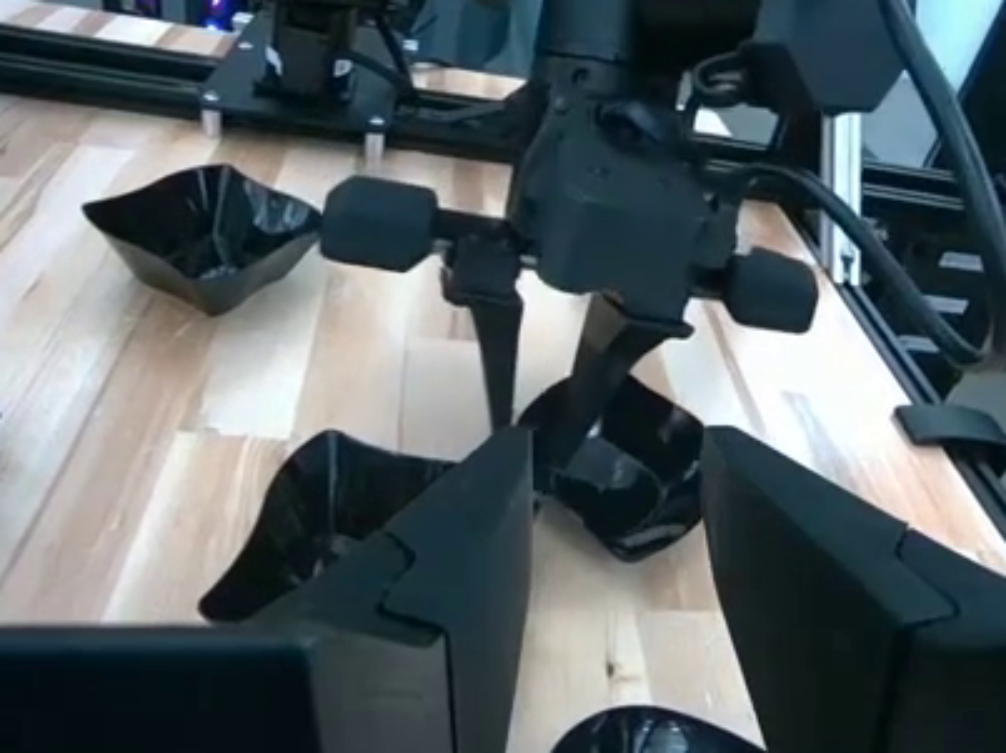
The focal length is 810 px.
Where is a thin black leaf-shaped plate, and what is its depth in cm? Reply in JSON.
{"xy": [211, 233], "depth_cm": 41.5}
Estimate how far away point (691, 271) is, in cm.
25.5
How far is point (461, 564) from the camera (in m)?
0.067
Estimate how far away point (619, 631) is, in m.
0.280
